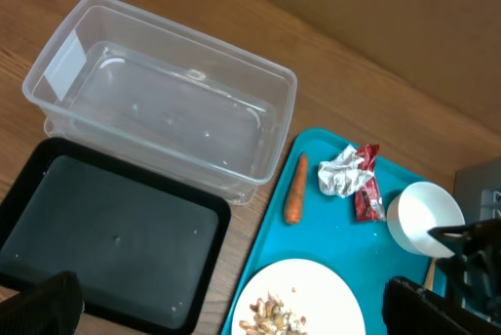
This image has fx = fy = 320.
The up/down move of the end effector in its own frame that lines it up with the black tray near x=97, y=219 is 16.6 centimetres down.
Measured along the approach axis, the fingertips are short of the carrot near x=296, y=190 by 35.5 centimetres.
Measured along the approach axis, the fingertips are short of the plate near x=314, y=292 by 26.4 centimetres.
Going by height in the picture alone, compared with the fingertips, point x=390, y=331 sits lower.
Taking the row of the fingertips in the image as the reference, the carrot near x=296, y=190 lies above it.
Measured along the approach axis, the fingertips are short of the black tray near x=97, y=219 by 28.6 centimetres.
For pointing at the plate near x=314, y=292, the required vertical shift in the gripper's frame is down.
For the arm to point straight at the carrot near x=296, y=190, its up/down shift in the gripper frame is 16.0 centimetres down.
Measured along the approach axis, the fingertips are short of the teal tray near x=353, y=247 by 32.7 centimetres.
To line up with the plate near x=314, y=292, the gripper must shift right.
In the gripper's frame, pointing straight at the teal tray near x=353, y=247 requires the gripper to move down.
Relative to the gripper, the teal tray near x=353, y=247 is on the right.
